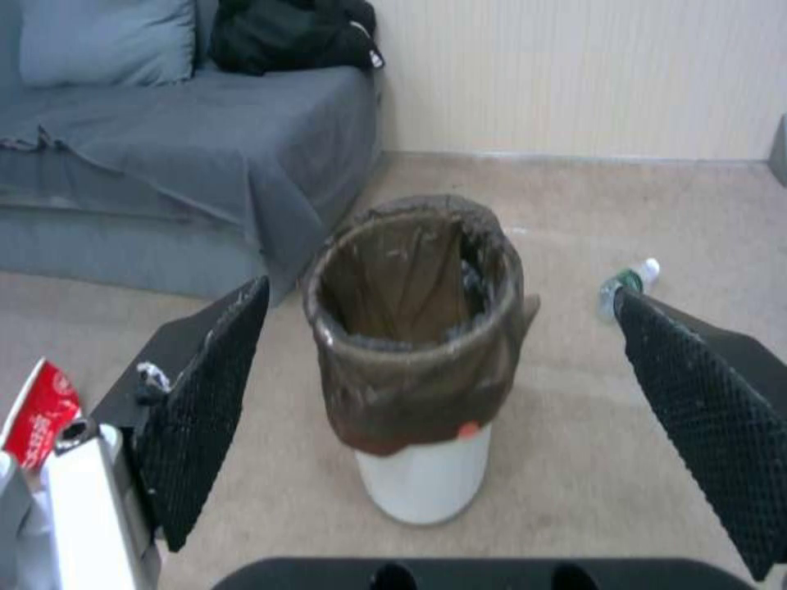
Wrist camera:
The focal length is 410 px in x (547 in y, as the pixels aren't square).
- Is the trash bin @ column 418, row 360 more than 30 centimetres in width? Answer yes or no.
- No
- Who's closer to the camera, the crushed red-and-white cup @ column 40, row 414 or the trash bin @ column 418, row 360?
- It looks like the trash bin is nearer.
